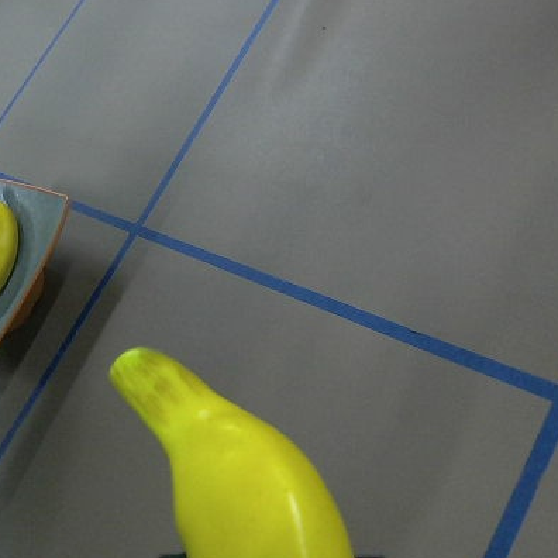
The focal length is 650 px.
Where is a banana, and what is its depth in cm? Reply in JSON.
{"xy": [258, 515], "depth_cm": 14.1}
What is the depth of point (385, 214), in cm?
47.5
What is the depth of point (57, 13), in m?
1.00
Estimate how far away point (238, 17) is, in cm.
70.9
